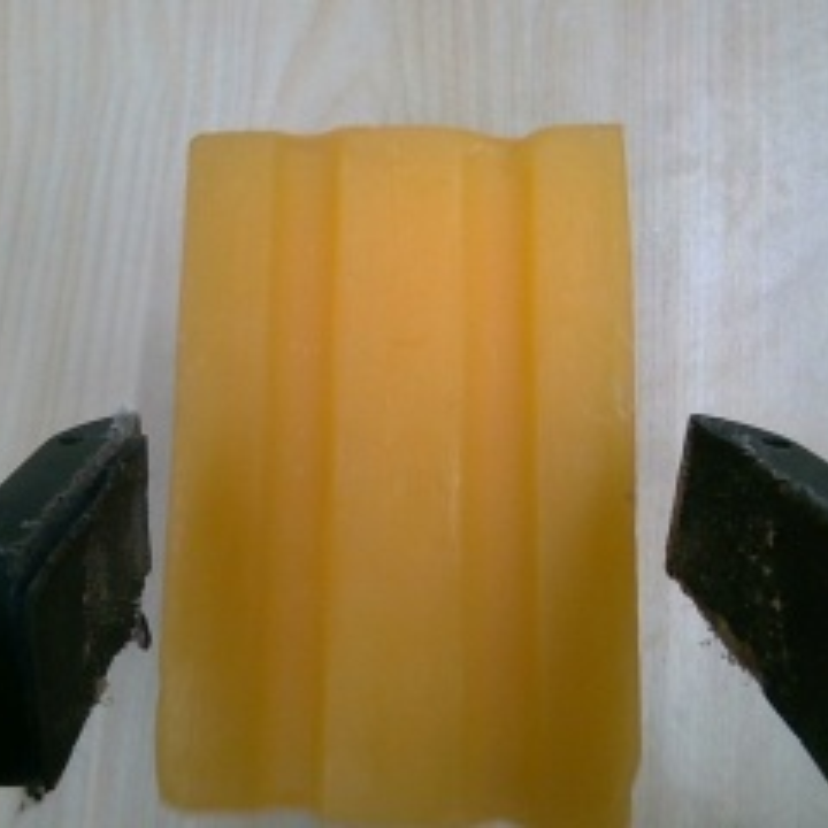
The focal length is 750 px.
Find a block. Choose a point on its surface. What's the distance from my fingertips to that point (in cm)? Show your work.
Where the fingertips would meet: pixel (409, 464), depth ≈ 11.4 cm
Block: pixel (408, 467), depth ≈ 11.2 cm
Ahead = object depth - fingertip depth = 11.2 - 11.4 = -0.2 cm
Right of the fingertips ≈ 0.0 cm
Down from the fingertips ≈ 0.0 cm
Distance = √(ahead² + right² + down²) = √((-0.2)² + 0.0² + 0.0²) = 0.2 cm
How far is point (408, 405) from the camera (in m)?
0.113
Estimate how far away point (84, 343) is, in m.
0.213
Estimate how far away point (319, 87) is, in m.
0.217
